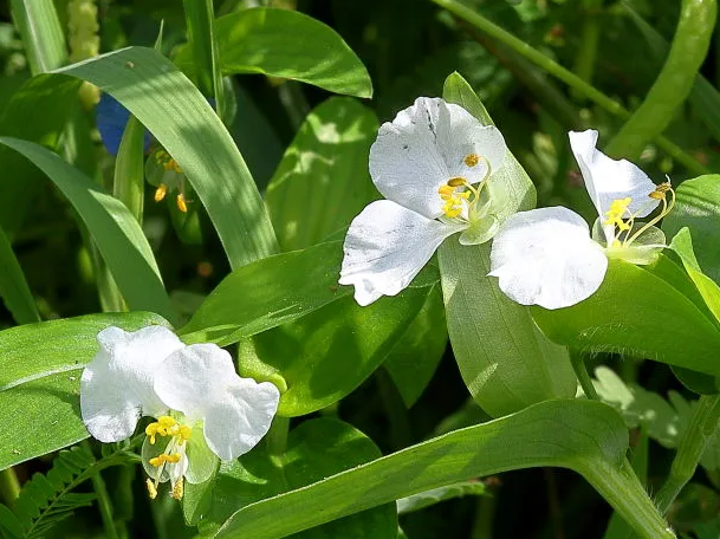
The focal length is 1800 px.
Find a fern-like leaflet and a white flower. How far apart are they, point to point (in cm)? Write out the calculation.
Fern-like leaflet: at (44, 506), depth ≈ 24.1 cm
White flower: at (420, 196), depth ≈ 22.4 cm
Gap in the image plane ≈ 6.6 cm
Depth gap = 24.1 − 22.4 = 1.7 cm
Distance = √(gap in the image plane² + depth gap²) = √(6.6² + 1.7²) = 6.8 cm
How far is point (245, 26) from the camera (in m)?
0.260
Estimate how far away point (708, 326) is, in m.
0.214
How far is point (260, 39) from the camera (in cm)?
25.9
